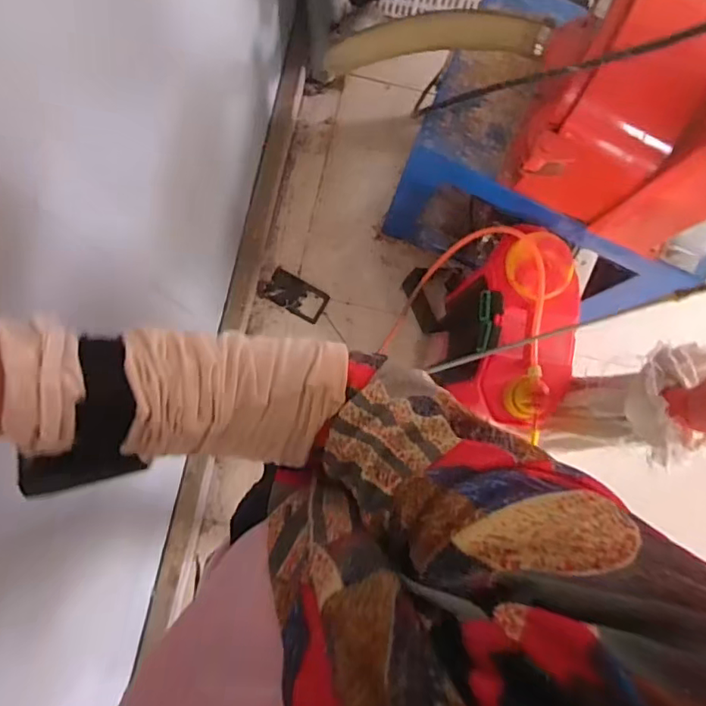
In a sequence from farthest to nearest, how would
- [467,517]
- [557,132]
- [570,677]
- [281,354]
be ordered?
[557,132]
[281,354]
[467,517]
[570,677]

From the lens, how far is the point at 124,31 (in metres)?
0.612

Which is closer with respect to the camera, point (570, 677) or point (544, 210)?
point (570, 677)

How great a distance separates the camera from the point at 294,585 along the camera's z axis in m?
0.285

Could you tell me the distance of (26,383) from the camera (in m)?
0.257

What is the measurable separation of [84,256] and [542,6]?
870 millimetres

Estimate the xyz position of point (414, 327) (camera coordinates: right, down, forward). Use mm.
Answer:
(164, -67, 1488)

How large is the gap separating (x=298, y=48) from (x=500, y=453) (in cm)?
142.0

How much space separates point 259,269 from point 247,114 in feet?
1.294

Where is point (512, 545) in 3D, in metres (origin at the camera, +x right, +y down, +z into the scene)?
(0.062, 0.075, 0.219)

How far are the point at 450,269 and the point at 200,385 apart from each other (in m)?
1.171

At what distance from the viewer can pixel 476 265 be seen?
135.5 cm

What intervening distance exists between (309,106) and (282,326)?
23.09 inches

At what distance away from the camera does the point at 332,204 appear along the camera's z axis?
1482mm

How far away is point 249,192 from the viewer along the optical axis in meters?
1.358

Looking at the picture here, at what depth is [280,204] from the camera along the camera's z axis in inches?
58.12

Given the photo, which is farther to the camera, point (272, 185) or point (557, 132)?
point (272, 185)

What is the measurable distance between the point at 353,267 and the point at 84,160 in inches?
36.74

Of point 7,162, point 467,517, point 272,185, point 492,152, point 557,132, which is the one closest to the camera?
point 467,517

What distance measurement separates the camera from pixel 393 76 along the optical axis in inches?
58.76

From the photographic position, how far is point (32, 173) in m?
0.473

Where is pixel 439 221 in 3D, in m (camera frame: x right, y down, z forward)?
(0.220, -0.333, 1.421)

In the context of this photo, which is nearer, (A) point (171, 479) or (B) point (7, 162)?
(B) point (7, 162)
